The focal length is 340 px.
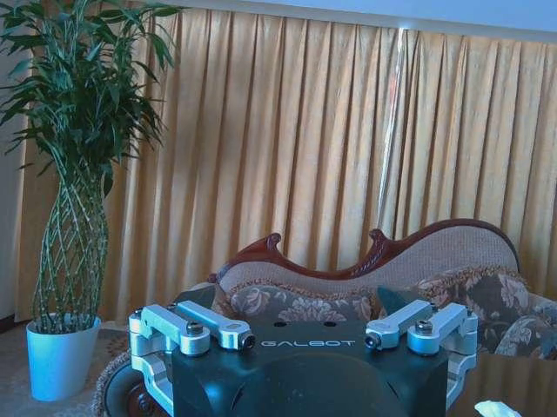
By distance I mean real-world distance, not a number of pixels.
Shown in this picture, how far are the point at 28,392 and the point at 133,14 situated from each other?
1987mm

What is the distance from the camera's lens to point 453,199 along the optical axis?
8.062 feet

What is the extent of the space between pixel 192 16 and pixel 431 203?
2151 mm

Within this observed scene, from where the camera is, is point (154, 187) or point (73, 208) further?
point (154, 187)

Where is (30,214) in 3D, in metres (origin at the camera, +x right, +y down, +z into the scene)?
(-1.758, 0.005, 2.394)

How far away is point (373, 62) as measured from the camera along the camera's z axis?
7.819ft

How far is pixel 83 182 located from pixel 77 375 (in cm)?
98.2

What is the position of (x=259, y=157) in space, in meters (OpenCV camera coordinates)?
(-0.141, -0.394, 2.426)

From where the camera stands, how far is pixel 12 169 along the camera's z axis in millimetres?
2310

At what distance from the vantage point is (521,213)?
244.7 centimetres

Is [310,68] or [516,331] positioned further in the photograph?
[310,68]

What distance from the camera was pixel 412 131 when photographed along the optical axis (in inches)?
95.58

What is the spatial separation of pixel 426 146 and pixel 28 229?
288.6 centimetres

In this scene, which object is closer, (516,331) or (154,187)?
(516,331)

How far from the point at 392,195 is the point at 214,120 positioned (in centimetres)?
136.2

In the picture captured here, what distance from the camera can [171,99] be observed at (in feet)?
7.892

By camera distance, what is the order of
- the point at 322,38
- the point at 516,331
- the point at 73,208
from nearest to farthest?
the point at 516,331 < the point at 73,208 < the point at 322,38

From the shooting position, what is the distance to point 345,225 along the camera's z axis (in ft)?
7.972

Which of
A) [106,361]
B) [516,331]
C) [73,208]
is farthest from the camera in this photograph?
[106,361]

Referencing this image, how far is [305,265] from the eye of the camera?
2415 millimetres

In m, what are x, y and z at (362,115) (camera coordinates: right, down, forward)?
(0.579, -0.683, 2.396)

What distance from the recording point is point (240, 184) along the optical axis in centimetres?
244.6

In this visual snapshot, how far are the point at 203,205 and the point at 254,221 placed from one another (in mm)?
388
